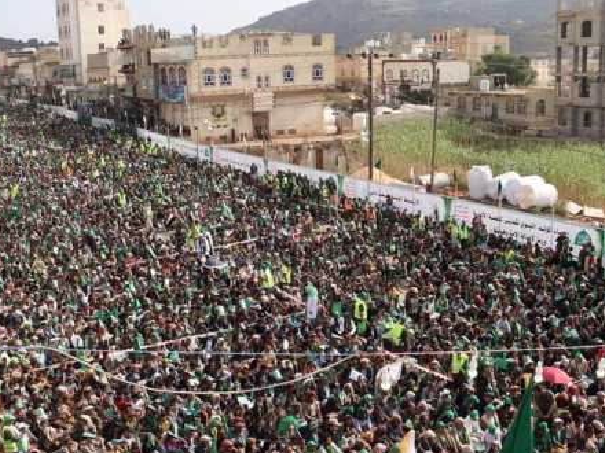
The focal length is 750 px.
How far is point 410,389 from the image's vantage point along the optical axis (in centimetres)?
1048

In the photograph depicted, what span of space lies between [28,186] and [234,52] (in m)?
20.1

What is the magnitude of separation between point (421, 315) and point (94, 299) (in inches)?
256

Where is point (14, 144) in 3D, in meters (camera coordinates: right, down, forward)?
(-15.64, -4.44, 39.98)

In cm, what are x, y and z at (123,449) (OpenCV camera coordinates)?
(-222, 277, 919)

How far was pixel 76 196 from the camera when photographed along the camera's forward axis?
2554cm

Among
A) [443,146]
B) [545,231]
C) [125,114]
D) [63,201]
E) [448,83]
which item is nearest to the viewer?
[545,231]

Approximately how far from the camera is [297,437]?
364 inches

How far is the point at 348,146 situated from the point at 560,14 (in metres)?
15.0

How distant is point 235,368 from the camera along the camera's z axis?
1128 centimetres

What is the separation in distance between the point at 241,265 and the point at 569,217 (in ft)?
44.8

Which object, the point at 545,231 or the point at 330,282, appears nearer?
the point at 330,282

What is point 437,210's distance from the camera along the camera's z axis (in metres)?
20.8

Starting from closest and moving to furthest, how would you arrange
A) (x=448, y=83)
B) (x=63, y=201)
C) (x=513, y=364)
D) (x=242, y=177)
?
(x=513, y=364) → (x=63, y=201) → (x=242, y=177) → (x=448, y=83)

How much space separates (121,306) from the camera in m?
14.4

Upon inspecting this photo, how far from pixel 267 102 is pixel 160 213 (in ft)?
77.2

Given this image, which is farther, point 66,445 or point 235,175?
point 235,175

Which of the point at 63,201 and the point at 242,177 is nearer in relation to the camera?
the point at 63,201

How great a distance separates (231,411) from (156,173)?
20.4 meters

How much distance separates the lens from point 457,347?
1158 cm

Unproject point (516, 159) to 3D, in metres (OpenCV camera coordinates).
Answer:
(10.10, -3.16, 35.77)

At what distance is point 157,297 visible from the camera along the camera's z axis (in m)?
15.0

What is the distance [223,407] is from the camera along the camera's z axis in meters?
10.5
